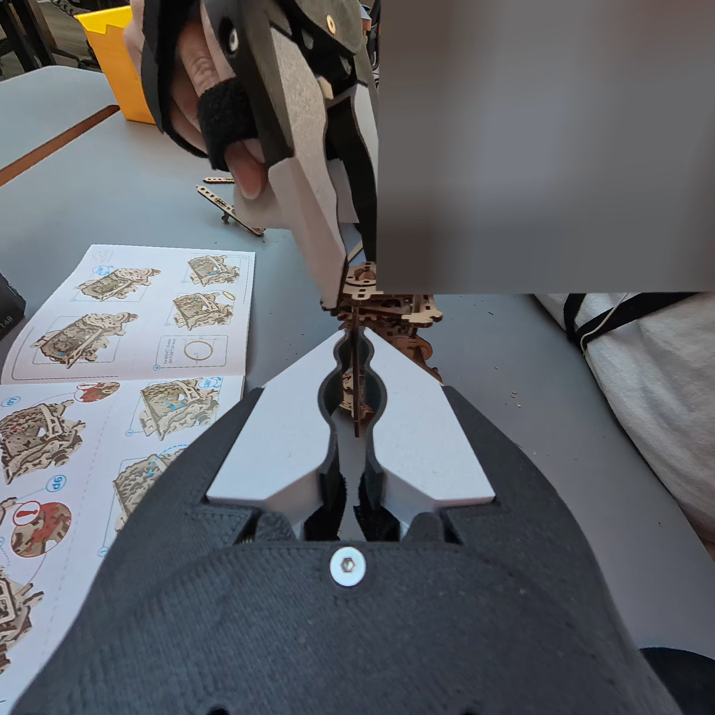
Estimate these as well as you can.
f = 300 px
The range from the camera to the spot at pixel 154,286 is twenty-five centimetres.
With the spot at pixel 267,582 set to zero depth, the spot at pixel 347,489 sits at thirteen centimetres.
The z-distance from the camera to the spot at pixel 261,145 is twelve centimetres.
